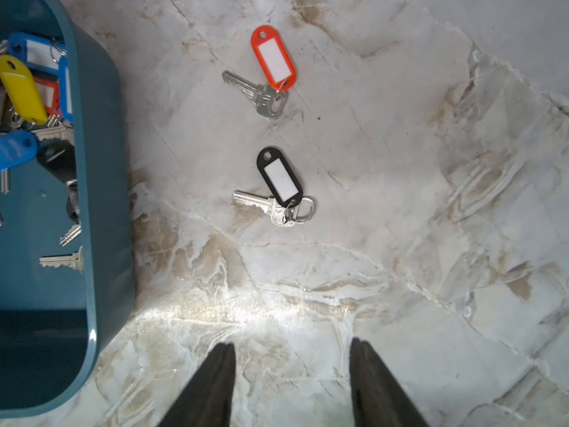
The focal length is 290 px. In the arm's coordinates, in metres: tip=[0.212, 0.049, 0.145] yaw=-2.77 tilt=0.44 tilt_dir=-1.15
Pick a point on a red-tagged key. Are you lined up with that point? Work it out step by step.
Red-tagged key: at (273, 58)
Where the gripper would land: (299, 257)
Error right in the image ≈ -0.022 m
Error up in the image ≈ 0.145 m
Image right, in the arm's axes = (cos(yaw), sin(yaw)) = (cos(-2.77), sin(-2.77)) = (-0.932, -0.363)
Image up, in the arm's axes = (-sin(yaw), cos(yaw)) = (0.363, -0.932)
Move = error right × image right + error up × image up = -0.022 × (-0.932, -0.363) + 0.145 × (0.363, -0.932) = (0.073, -0.127) m
Goal = tip + move = (0.212, 0.049) + (0.073, -0.127) = (0.285, -0.078) m
Distance to move = √(0.073² + (-0.127)²) = 0.146 m
Lined up (within 0.02 m)? 0.146 ≥ 0.02, so no
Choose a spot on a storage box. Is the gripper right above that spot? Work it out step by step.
Storage box: at (103, 162)
Where the gripper would land: (299, 257)
Error right in the image ≈ -0.126 m
Error up in the image ≈ 0.066 m
Image right, in the arm's axes = (cos(yaw), sin(yaw)) = (cos(-2.77), sin(-2.77)) = (-0.932, -0.363)
Image up, in the arm's axes = (-sin(yaw), cos(yaw)) = (0.363, -0.932)
Move = error right × image right + error up × image up = -0.126 × (-0.932, -0.363) + 0.066 × (0.363, -0.932) = (0.141, -0.016) m
Goal = tip + move = (0.212, 0.049) + (0.141, -0.016) = (0.353, 0.033) m
Distance to move = √(0.141² + (-0.016)²) = 0.142 m
Lined up (within 0.02 m)? 0.142 ≥ 0.02, so no
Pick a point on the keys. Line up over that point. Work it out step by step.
Keys: at (20, 86)
Where the gripper would land: (299, 257)
Error right in the image ≈ -0.200 m
Error up in the image ≈ 0.118 m
Image right, in the arm's axes = (cos(yaw), sin(yaw)) = (cos(-2.77), sin(-2.77)) = (-0.932, -0.363)
Image up, in the arm's axes = (-sin(yaw), cos(yaw)) = (0.363, -0.932)
Move = error right × image right + error up × image up = -0.200 × (-0.932, -0.363) + 0.118 × (0.363, -0.932) = (0.229, -0.037) m
Goal = tip + move = (0.212, 0.049) + (0.229, -0.037) = (0.441, 0.012) m
Distance to move = √(0.229² + (-0.037)²) = 0.232 m
Lined up before moving (within 0.02 m)? 0.232 ≥ 0.02, so no
